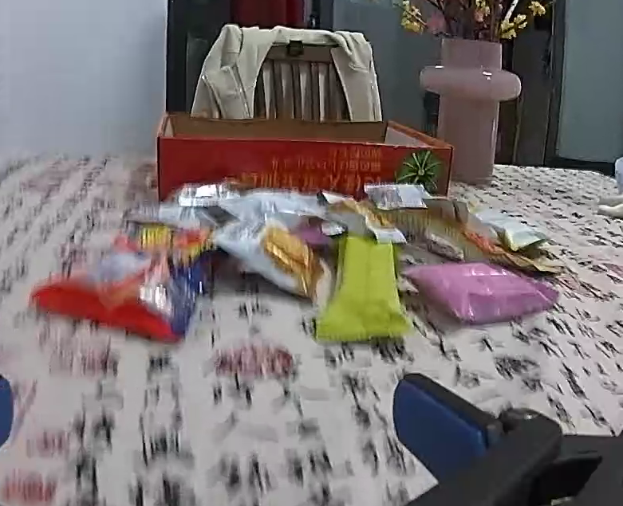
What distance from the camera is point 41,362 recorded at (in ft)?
0.906

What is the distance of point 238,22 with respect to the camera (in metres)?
1.592

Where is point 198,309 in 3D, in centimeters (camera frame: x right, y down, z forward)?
(-6.8, 3.5, 35.7)

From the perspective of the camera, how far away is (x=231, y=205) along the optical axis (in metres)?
0.466

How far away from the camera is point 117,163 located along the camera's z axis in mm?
767

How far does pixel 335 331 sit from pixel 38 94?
1841 mm

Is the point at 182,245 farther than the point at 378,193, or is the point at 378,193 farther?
the point at 378,193

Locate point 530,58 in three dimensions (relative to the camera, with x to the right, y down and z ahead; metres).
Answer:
(1.133, -0.951, 2.757)

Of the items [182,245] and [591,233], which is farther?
[591,233]

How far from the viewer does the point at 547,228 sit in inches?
23.77

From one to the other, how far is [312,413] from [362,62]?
140.9 cm

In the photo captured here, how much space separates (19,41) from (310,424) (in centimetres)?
193.0

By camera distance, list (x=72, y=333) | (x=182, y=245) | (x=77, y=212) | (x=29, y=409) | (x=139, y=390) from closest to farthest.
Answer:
(x=29, y=409)
(x=139, y=390)
(x=72, y=333)
(x=182, y=245)
(x=77, y=212)

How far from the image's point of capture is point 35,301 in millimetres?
340

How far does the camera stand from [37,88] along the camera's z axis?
1.807m

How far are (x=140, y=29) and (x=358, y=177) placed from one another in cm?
157.6

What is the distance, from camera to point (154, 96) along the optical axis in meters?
1.968

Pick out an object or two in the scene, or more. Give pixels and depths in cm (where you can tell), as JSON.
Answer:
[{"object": "tablecloth", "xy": [134, 421], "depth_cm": 24.2}, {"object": "dark glass door", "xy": [605, 21]}]
